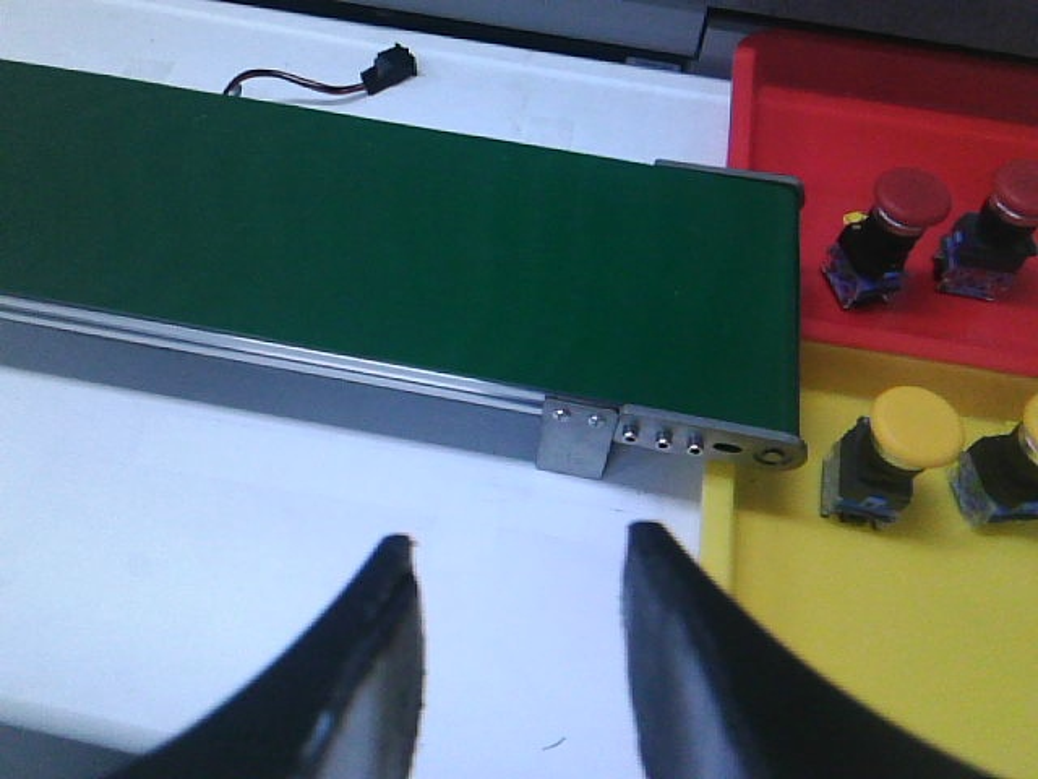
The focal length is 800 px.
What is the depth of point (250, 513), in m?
0.39
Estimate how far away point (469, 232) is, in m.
0.39
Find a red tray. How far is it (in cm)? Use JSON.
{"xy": [831, 109], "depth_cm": 55.4}
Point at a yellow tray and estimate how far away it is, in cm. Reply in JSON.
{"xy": [913, 612], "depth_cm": 36.9}
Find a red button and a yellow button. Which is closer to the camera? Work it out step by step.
Red button: pixel (913, 195), depth ≈ 40.6 cm
Yellow button: pixel (917, 429), depth ≈ 33.6 cm
Comparison: 33.6 < 40.6
Closer to the camera: yellow button
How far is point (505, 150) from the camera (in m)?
0.42
